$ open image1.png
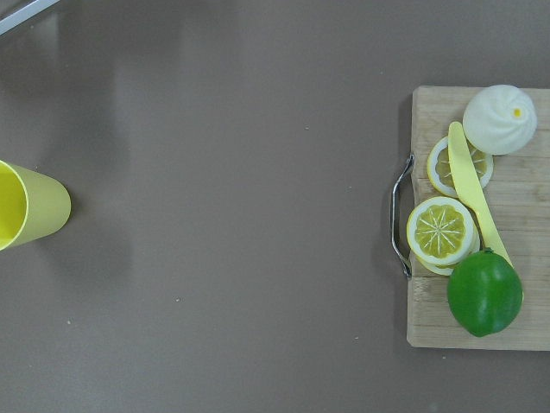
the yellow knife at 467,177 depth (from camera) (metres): 0.352
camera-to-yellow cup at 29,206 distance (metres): 0.311
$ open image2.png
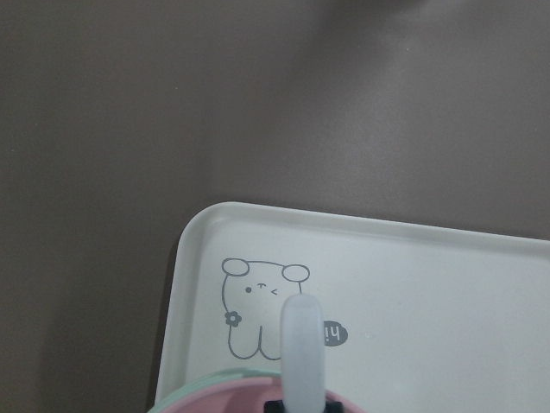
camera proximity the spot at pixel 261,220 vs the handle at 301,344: handle at 301,344
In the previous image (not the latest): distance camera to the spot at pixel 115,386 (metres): 0.386
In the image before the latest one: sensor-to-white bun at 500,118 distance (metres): 0.324
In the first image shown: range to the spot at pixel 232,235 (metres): 0.384
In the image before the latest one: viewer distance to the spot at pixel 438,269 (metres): 0.352
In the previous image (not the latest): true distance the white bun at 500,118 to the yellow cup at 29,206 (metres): 0.379
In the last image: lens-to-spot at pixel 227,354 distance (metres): 0.251
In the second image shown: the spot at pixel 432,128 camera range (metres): 0.325
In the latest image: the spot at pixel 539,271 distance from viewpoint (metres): 0.305
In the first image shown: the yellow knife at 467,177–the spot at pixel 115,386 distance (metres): 0.381
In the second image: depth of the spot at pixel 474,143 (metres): 0.328
